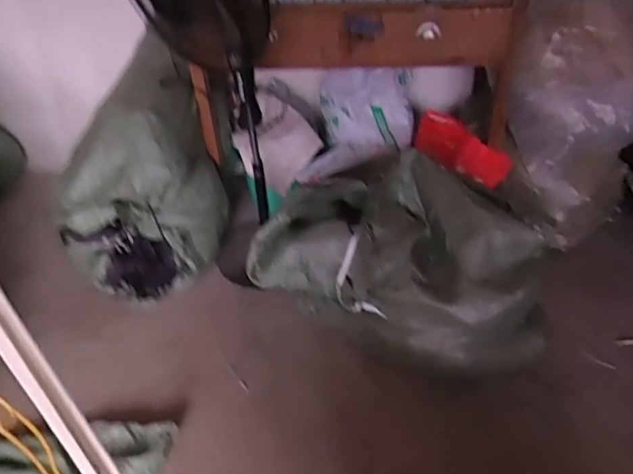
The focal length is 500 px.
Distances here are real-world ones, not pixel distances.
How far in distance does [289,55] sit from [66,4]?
111.4 cm

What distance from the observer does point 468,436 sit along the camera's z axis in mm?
1114

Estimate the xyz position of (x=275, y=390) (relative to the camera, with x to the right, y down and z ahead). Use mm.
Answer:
(-112, 412, 1353)

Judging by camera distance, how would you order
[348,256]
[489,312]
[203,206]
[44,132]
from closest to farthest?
[489,312], [348,256], [203,206], [44,132]

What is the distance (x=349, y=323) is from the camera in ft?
4.367

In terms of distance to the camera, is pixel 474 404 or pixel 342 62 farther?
pixel 342 62

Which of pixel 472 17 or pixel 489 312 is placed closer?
pixel 489 312

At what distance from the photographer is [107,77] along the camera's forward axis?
219.3cm

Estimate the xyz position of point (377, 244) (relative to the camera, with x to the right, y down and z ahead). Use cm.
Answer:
(14.7, 1.9, 122.7)

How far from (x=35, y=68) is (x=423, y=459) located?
223.1 cm

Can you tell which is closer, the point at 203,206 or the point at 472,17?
the point at 472,17

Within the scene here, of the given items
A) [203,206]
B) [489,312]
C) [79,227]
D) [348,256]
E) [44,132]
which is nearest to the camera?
[489,312]

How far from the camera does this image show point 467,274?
1199mm

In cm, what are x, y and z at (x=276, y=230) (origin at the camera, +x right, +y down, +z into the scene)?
(-10.6, -1.7, 132.9)

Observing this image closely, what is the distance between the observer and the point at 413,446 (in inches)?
44.80

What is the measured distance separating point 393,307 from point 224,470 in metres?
0.554

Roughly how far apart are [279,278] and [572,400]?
0.769m

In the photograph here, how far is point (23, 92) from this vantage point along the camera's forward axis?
2.284 m

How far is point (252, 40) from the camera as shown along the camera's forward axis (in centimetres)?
119.7

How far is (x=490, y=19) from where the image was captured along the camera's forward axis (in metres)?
1.484

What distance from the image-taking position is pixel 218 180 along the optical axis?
1.831 meters

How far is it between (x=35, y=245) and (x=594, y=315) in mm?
2126

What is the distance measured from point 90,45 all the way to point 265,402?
1720 mm
